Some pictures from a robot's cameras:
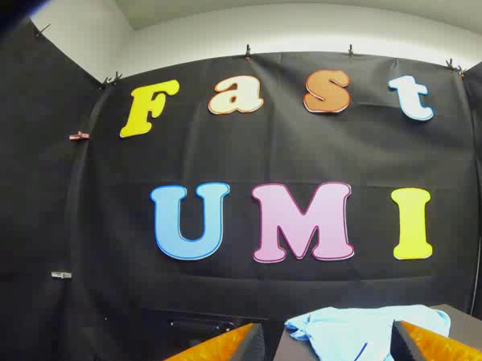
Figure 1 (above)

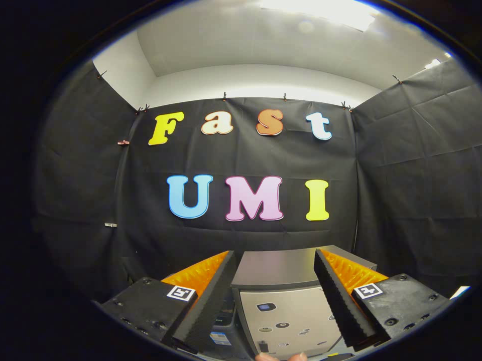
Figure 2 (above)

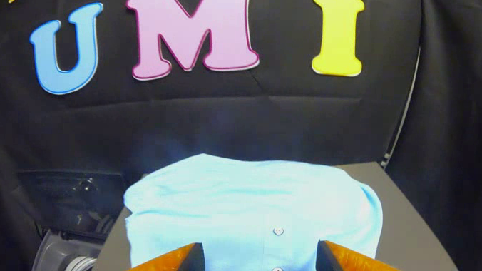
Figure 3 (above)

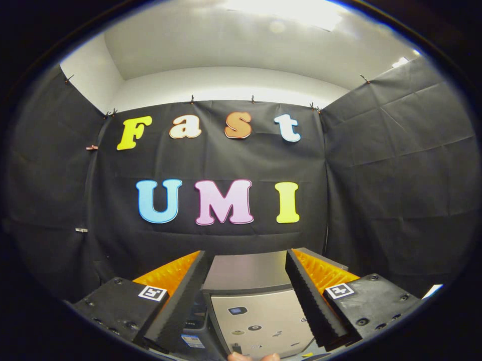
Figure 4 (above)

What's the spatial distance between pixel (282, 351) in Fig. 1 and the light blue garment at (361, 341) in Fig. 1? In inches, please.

Approx. 5.4 in.

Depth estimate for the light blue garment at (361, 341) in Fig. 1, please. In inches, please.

Approx. 11.5 in.

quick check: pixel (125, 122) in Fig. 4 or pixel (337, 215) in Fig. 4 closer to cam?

Pixel (337, 215) in Fig. 4.

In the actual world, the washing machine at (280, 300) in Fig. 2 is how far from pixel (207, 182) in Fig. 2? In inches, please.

Approx. 35.0 in.

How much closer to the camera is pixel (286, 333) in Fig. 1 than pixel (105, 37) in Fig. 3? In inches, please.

5.0 in.

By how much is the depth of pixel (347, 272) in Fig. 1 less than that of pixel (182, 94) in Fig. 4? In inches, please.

25.6 in.

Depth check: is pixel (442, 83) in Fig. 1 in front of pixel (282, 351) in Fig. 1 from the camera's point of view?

No.

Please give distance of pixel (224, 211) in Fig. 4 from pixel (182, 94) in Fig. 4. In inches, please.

Approx. 57.2 in.

